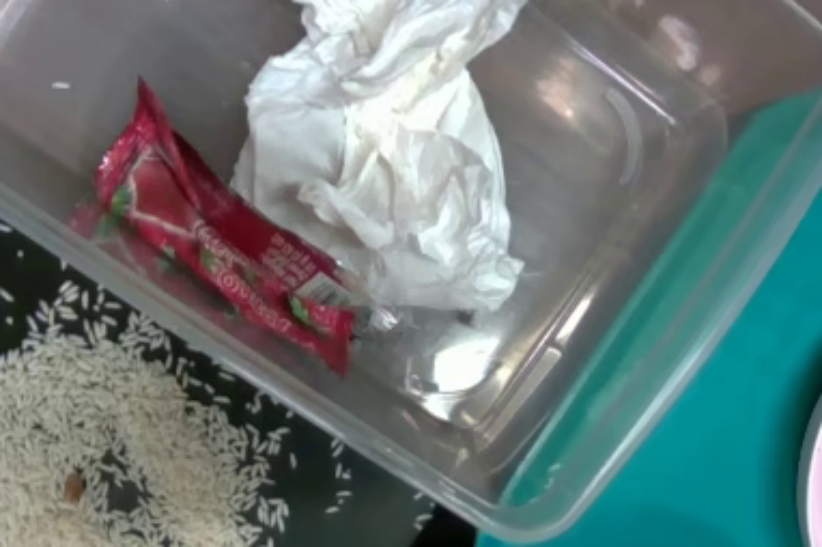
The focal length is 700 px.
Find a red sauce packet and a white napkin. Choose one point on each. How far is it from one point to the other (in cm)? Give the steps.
Red sauce packet: pixel (160, 190), depth ≈ 25.6 cm
White napkin: pixel (371, 160), depth ≈ 25.3 cm
Offset in the image plane ≈ 7.8 cm
Depth offset = 25.6 − 25.3 = 0.3 cm
Distance = √(offset in the image plane² + depth offset²) = √(7.8² + 0.3²) = 7.8 cm
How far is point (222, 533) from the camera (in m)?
0.29
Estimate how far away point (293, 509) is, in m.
0.30
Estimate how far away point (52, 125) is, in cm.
27.4
